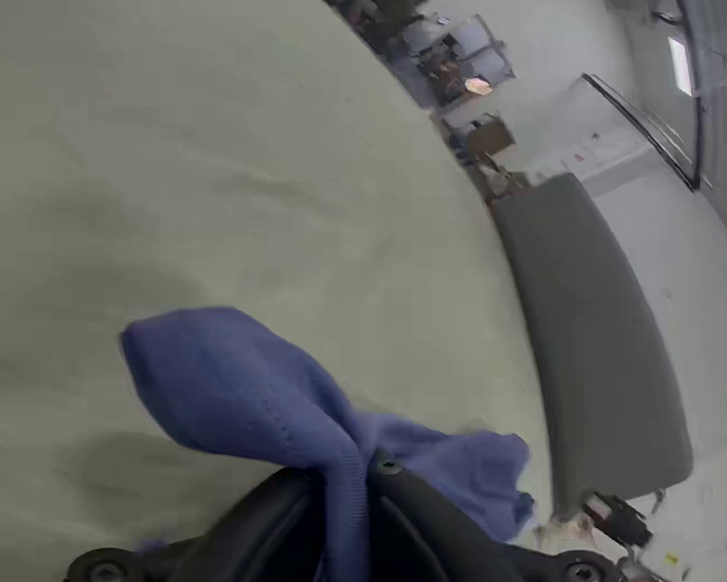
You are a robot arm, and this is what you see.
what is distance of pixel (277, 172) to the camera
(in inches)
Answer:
Approx. 11.4 inches
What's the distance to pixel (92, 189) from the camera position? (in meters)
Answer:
Approx. 0.139 meters
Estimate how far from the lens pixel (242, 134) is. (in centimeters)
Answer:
Approx. 26.7 centimeters
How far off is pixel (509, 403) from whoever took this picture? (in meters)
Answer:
Approx. 0.664 meters
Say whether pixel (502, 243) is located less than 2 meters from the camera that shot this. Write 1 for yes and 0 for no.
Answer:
1
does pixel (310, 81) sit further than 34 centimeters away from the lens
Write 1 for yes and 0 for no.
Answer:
1
